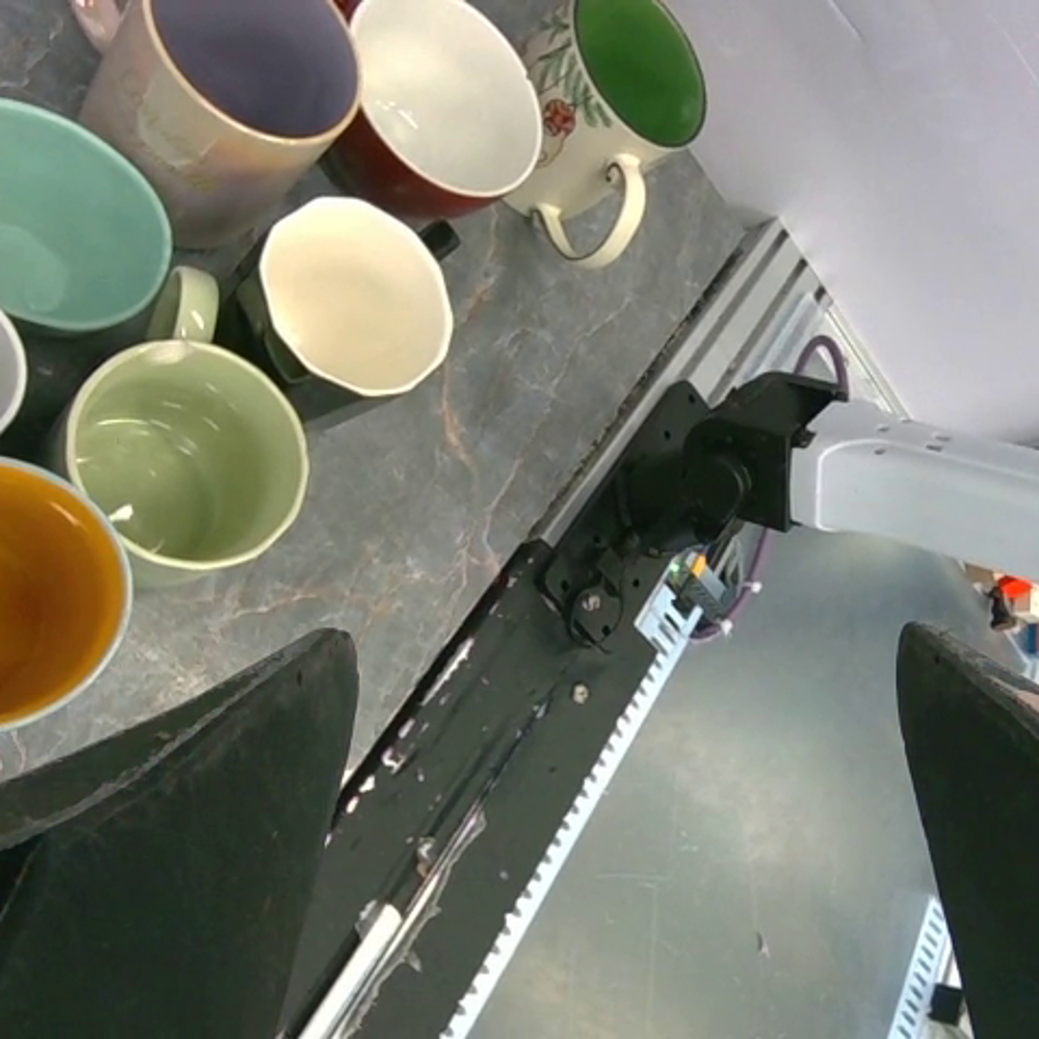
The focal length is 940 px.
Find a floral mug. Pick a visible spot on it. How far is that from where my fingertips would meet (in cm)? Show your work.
Where the fingertips would meet: pixel (621, 639), depth: about 14.9 cm
Floral mug: pixel (609, 55), depth: about 53.9 cm
Forward = object depth - fingertip depth = 53.9 - 14.9 = 39.0 cm
Right of the fingertips: about -1.2 cm
Down from the fingertips: about -28.9 cm
Total distance = sqrt(forward^2 + right^2 + down^2) = sqrt(39.0^2 + (-1.2)^2 + (-28.9)^2) = 48.6 cm
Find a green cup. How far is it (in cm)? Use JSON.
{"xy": [16, 200], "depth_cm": 38.4}
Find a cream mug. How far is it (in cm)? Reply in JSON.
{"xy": [208, 117], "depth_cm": 34.8}
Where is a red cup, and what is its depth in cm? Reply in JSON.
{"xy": [431, 113], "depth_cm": 50.8}
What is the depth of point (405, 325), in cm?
40.0
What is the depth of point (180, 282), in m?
0.366
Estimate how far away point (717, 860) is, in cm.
61.2
